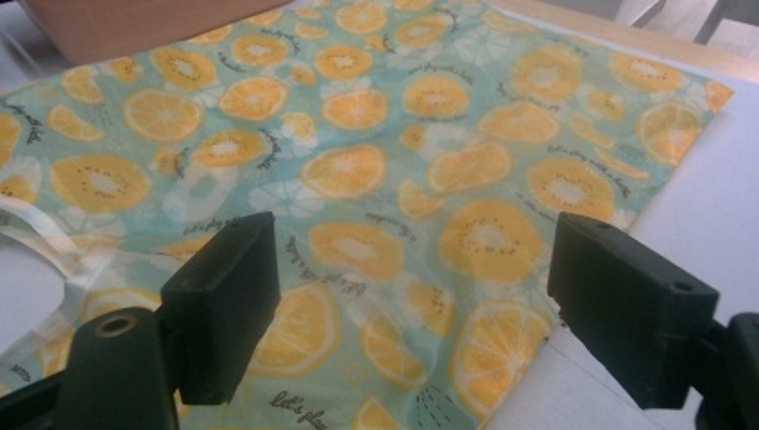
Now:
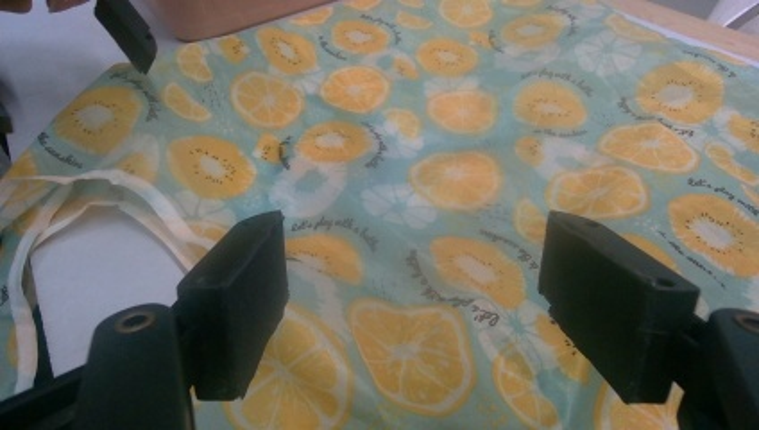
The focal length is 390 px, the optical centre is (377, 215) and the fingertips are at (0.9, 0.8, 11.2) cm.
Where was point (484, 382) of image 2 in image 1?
[347, 345]
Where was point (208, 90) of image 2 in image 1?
[99, 110]
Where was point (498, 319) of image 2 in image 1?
[366, 289]
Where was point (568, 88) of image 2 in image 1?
[452, 79]
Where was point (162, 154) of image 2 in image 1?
[44, 175]
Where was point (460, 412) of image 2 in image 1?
[317, 372]
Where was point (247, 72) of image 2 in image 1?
[142, 90]
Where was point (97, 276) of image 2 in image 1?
out of view
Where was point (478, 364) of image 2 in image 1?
[343, 330]
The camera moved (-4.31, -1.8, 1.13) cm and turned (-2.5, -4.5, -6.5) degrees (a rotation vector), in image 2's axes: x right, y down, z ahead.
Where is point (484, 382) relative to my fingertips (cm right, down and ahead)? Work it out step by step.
In image 1: (347, 345)
Lens distortion: small
Corrected for the turn = (347, 345) rotated by (2.5, 4.5, 6.5) degrees = (365, 323)
Parallax in x = 365 - 484 = -119 px
Pixels from centre = 365 - 377 = -12 px
Depth = (focal length · move right - pixels from centre · move ahead) / parallax = (390 · (-4.31) - (-12) · 1.13) / (-119) = (-1680.9 - (-13.56)) / (-119) = -1667.34 / (-119) = 14.0 cm
Right of the camera = (x - centre x) · depth / focal length = (484 - 377) · 14.0 / 390 = 3.8 cm
Down from the camera = (y - centre y) · depth / focal length = (382 - 215) · 14.0 / 390 = 6.0 cm
Offset = (right, down, depth) - fingertips = (3.8, 6.0, 14.0) - (0.9, 0.8, 11.2) = (2.9, 5.2, 2.8) cm
Would closing now pinch that exact spot? no
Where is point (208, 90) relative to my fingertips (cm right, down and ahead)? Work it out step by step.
In image 1: (99, 110)
Lens distortion: small
Corrected for the turn = (99, 110) rotated by (2.5, 4.5, 6.5) degrees = (153, 69)
Parallax in x = 153 - 208 = -55 px
Pixels from centre = 153 - 377 = -224 px
Depth = (focal length · move right - pixels from centre · move ahead) / parallax = (390 · (-4.31) - (-224) · 1.13) / (-55) = (-1680.9 - (-253.12)) / (-55) = -1427.78 / (-55) = 26.0 cm
Right of the camera = (x - centre x) · depth / focal length = (208 - 377) · 26.0 / 390 = -11.3 cm
Down from the camera = (y - centre y) · depth / focal length = (90 - 215) · 26.0 / 390 = -8.3 cm
Offset = (right, down, depth) - fingertips = (-11.3, -8.3, 26.0) - (0.9, 0.8, 11.2) = (-12.2, -9.1, 14.8) cm
Would closing now pinch that exact spot? no
